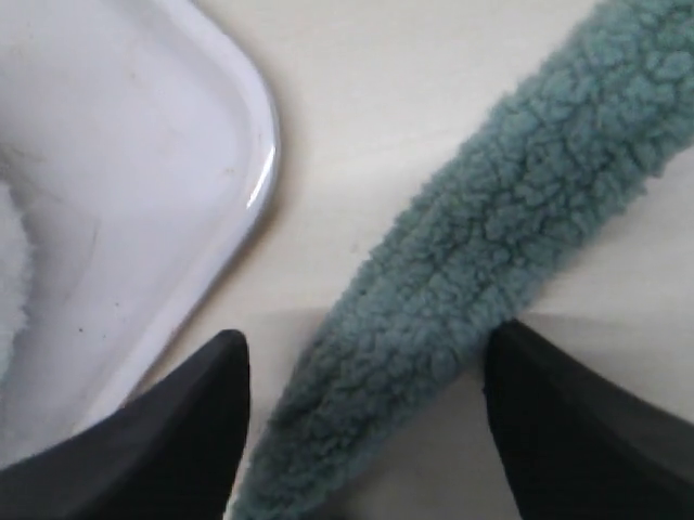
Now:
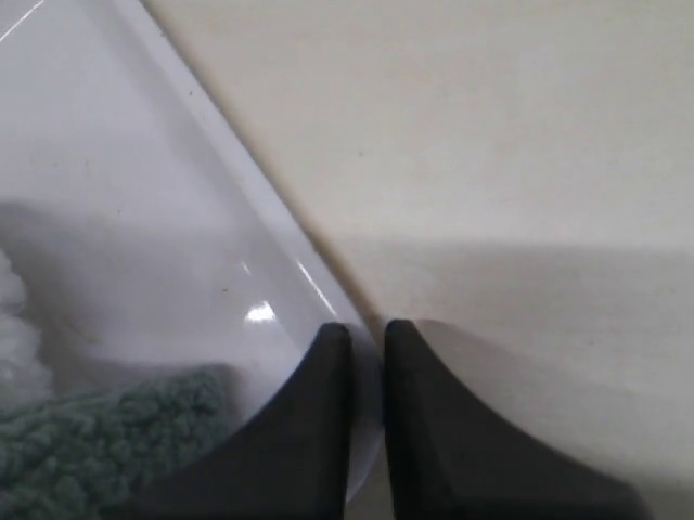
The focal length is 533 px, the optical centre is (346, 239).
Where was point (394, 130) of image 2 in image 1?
out of view
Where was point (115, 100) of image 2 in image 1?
out of view
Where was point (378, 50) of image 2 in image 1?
out of view
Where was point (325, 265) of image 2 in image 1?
[216, 20]
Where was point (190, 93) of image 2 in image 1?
out of view
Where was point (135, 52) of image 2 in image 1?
out of view
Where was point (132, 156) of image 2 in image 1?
out of view
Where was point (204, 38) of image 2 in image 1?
out of view
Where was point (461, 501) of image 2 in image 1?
on the gripper
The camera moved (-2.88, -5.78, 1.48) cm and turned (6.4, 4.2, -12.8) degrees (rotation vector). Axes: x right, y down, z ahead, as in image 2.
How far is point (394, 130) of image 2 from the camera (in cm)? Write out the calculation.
Match in image 1: out of view, so can't triangulate
Depth ≈ 13.8 cm
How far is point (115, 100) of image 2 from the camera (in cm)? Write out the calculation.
Match in image 1: out of view, so can't triangulate
Depth ≈ 15.6 cm
